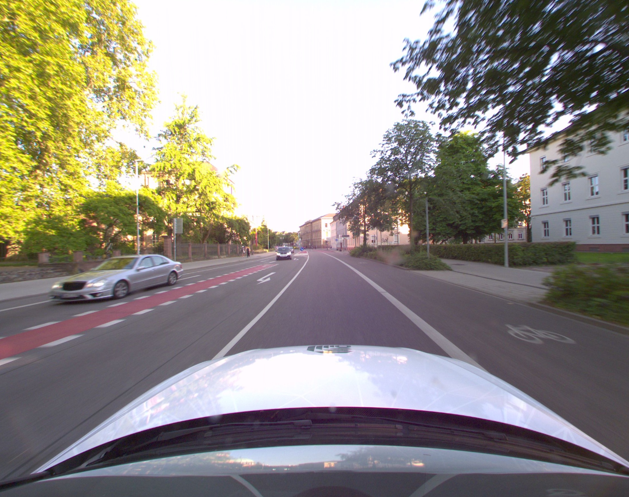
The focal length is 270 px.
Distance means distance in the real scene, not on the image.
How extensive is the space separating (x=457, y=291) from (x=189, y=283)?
444 inches

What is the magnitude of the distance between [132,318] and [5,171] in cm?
2732

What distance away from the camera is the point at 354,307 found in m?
6.57

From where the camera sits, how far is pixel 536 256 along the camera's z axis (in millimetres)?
15324

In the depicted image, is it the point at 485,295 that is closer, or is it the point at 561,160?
the point at 561,160

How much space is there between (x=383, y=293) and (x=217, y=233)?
125 feet

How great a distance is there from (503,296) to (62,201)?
1679 inches

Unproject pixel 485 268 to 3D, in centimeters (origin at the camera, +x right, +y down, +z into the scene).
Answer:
(999, 117, 1536)

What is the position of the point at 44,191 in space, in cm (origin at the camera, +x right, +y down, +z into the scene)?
(-2899, -609, 3020)

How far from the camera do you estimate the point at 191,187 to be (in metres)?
31.6

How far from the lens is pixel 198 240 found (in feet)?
138

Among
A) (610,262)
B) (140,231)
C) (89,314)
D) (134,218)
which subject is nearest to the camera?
(610,262)

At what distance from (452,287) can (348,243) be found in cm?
7053

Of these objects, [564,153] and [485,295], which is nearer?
[564,153]

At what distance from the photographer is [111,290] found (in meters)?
8.69

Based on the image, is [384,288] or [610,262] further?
[384,288]

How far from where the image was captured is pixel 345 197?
36162mm

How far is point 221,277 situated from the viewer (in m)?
14.6

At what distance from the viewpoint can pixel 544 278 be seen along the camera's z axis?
6.61 metres

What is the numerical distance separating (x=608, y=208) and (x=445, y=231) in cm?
1457

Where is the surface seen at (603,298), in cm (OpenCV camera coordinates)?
(581, 99, 518)

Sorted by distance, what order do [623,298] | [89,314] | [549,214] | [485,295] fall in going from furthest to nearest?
[549,214] → [485,295] → [89,314] → [623,298]

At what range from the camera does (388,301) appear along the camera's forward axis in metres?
7.11
